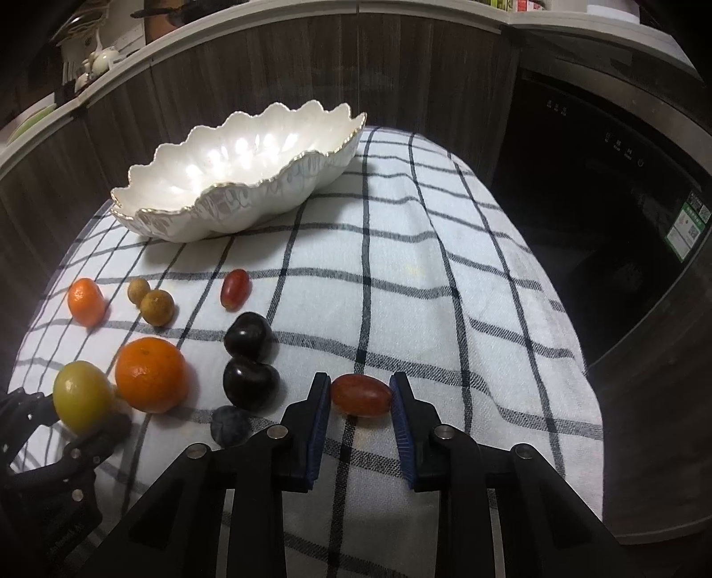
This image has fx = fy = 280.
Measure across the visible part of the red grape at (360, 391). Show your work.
True size ~ 1.9 cm
Edges: (359, 417), (362, 374)
Size in pixels = sqrt((362 - 359)**2 + (417 - 374)**2) = 43 px
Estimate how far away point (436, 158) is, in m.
0.293
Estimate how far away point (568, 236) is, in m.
0.476
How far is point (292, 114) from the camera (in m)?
0.302
